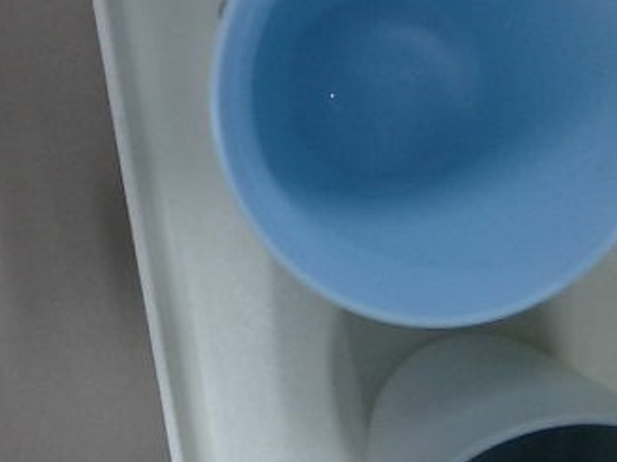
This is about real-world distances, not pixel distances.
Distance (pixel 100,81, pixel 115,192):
2.8 cm
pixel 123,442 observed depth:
23.2 cm
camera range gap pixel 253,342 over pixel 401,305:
8.6 cm
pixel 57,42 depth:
21.0 cm
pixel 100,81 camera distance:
21.2 cm
